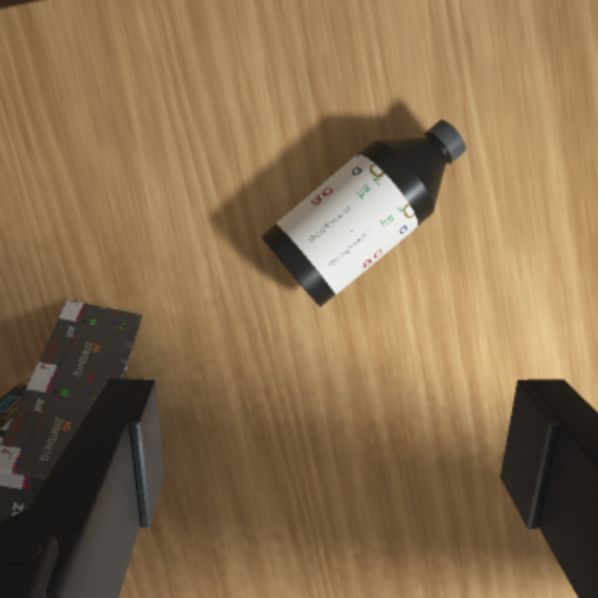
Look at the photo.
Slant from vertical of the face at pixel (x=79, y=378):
34°
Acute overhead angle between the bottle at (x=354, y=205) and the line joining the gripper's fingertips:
40°
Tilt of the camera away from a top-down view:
11°
